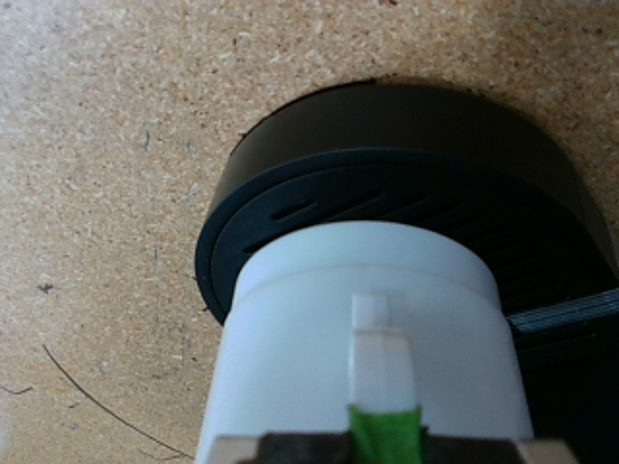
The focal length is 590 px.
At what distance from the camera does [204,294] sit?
7.39 inches

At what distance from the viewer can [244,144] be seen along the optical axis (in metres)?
0.17

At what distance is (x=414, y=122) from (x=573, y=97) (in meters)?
0.04

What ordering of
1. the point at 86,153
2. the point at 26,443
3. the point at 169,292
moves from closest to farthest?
the point at 86,153 → the point at 169,292 → the point at 26,443

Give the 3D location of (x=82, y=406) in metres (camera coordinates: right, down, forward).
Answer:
(-0.135, 0.101, 0.340)

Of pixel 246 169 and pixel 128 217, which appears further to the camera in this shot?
pixel 128 217

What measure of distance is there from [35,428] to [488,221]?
341 millimetres

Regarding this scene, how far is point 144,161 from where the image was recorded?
0.19 meters

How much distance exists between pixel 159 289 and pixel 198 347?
0.141 ft

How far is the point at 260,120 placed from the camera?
17.3 cm

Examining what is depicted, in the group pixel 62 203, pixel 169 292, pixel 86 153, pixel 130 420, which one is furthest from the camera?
pixel 130 420

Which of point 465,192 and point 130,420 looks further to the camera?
point 130,420

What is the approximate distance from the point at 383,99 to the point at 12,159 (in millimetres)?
130

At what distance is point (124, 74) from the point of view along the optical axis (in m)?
0.17

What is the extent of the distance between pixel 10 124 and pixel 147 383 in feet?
0.54

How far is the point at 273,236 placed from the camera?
16.4cm

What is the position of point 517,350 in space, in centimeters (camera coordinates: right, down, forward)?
(6.2, 3.8, 18.6)

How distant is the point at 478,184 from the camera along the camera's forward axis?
0.14 meters

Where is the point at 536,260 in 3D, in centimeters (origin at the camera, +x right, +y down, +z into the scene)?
(5.6, 0.8, 15.4)

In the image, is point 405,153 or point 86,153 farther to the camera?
point 86,153

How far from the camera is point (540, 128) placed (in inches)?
6.33

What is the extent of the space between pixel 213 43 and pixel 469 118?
6.9 centimetres

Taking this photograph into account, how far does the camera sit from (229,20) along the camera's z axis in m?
0.15
